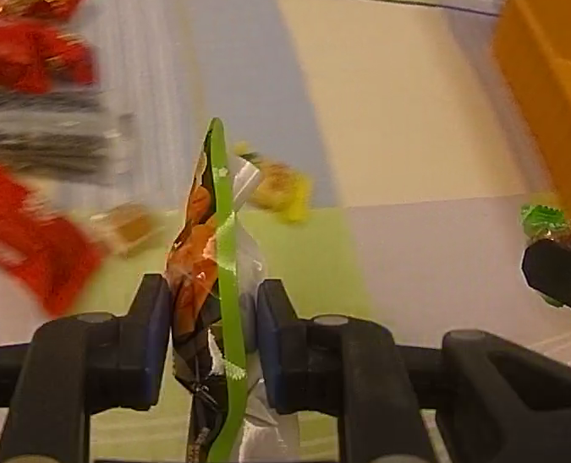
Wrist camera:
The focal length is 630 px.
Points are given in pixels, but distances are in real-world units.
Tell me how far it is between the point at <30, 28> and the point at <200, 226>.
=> 19.6 centimetres or so.
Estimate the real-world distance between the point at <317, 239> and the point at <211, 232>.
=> Close to 18.4 centimetres.
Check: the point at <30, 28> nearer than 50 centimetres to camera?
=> yes
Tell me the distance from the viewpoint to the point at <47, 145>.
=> That's 27.1 centimetres.
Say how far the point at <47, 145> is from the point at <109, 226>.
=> Around 4.7 centimetres.
